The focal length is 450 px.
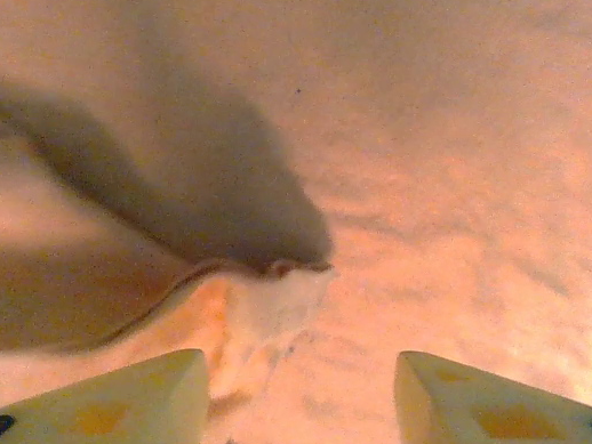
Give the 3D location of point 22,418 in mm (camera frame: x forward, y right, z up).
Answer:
(64, -40, -28)

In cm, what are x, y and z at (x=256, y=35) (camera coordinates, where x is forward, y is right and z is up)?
(11.3, -1.0, 4.8)

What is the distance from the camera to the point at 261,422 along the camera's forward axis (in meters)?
0.165

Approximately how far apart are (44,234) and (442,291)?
131 mm

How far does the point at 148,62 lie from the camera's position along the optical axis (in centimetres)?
10.8

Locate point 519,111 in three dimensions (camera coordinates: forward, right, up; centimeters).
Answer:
(14.4, 7.3, 3.6)

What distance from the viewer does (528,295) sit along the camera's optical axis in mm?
178

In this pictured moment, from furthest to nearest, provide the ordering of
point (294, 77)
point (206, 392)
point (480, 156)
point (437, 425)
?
point (480, 156), point (294, 77), point (206, 392), point (437, 425)

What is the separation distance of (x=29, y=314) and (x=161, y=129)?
6.0 centimetres

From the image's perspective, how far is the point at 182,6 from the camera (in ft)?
0.346

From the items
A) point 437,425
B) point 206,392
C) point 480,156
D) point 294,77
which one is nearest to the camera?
point 437,425

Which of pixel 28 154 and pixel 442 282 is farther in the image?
pixel 442 282

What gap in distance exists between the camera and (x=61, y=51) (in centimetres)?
10.2

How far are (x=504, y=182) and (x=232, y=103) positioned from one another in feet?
0.320

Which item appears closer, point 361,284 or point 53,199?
point 53,199

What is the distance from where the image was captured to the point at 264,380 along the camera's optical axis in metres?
0.157

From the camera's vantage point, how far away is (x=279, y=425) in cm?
16.8

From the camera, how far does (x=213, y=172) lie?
123 millimetres

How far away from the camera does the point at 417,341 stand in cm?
17.1

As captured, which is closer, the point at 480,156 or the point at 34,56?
the point at 34,56

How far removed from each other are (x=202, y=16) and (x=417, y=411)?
0.100m

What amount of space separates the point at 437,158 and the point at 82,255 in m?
0.109

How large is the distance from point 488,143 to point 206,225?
95mm
